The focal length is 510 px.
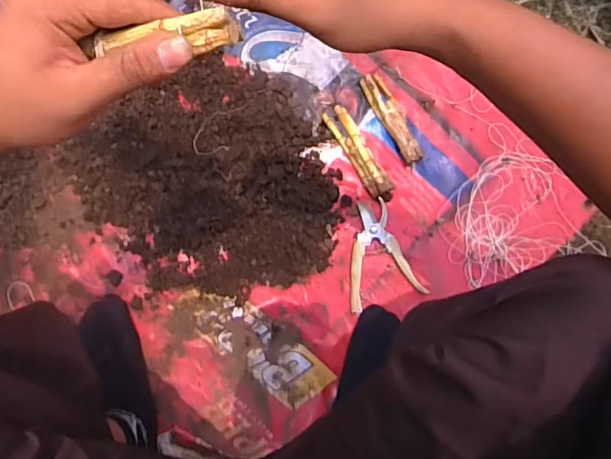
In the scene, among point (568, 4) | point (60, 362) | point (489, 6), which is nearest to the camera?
point (489, 6)

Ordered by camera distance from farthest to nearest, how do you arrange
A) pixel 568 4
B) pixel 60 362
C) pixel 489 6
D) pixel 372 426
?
pixel 568 4 → pixel 60 362 → pixel 372 426 → pixel 489 6

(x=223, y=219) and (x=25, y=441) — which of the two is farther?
(x=223, y=219)

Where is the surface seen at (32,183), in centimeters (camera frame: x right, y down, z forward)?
(-39.9, -6.7, 72.9)

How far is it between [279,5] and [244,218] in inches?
17.89

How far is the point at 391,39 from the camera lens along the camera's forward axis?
281 millimetres

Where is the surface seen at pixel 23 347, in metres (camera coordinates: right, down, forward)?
(-0.261, 0.109, 0.462)

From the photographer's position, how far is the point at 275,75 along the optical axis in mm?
778

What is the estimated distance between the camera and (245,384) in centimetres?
71.9

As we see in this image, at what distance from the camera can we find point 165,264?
2.385ft

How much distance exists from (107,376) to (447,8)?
0.599 metres

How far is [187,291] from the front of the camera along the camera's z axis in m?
0.725

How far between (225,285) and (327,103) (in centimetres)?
30.9

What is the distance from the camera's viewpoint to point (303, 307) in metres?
0.727

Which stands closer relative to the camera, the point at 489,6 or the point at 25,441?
the point at 489,6

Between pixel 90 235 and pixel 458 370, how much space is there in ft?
1.872

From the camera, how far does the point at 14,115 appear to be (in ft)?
0.818

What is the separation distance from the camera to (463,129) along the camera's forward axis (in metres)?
0.779

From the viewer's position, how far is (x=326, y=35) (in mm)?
282

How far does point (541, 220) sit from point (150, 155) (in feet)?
1.894

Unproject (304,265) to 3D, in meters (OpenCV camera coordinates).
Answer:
(-0.001, 0.052, 0.734)

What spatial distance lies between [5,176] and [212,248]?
1.049 ft
